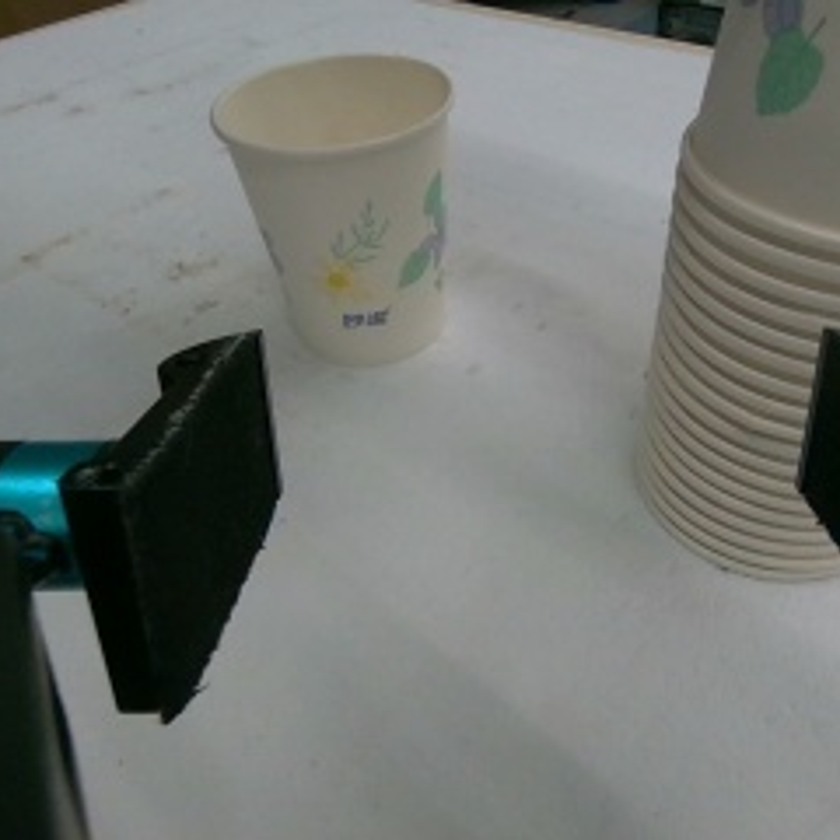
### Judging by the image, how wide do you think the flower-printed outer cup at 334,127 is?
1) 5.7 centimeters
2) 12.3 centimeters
1)

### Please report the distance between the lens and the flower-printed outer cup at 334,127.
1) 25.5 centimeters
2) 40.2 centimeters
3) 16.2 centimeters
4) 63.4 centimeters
1)

